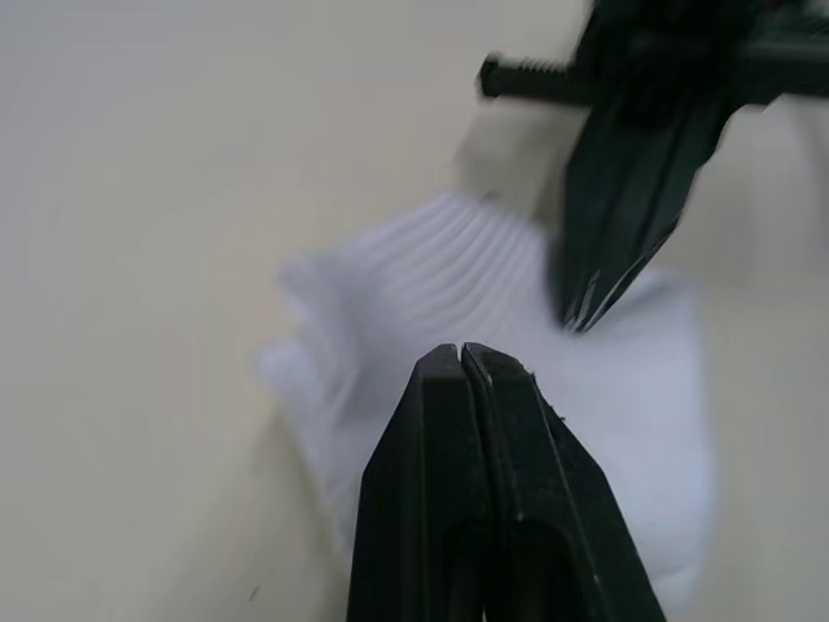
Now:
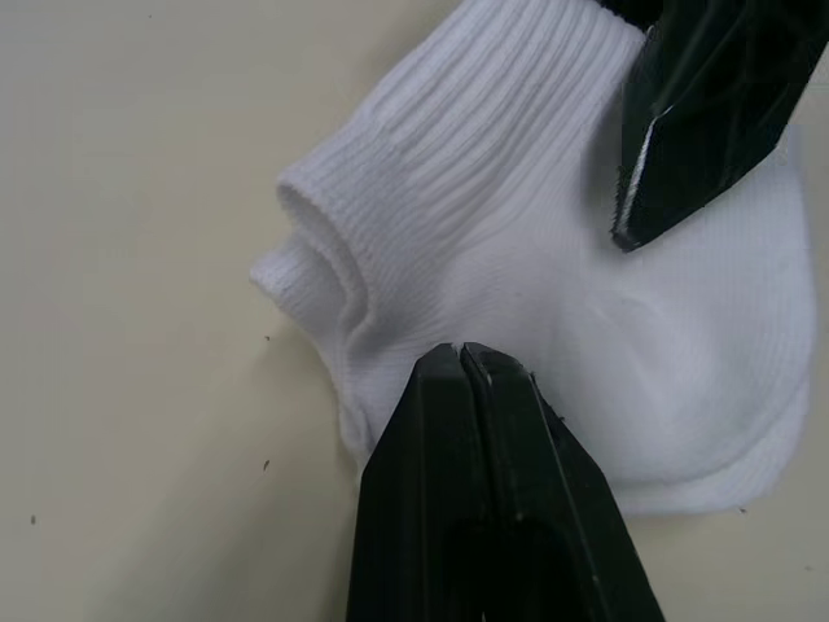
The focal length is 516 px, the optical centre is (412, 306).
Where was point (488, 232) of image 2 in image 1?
hidden
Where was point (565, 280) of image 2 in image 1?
hidden
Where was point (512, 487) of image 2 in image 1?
on the gripper
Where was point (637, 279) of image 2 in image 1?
hidden
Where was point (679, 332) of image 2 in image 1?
hidden
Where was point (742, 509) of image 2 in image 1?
out of view
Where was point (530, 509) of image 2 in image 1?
on the gripper
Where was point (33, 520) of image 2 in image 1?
out of view
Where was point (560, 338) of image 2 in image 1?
hidden
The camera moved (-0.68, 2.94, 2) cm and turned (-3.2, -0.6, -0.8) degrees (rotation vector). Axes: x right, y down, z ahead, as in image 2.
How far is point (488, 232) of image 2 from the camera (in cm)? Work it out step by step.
In image 1: hidden, so can't triangulate
Depth ≈ 10.1 cm
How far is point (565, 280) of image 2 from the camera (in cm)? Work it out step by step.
In image 1: hidden, so can't triangulate
Depth ≈ 10.2 cm
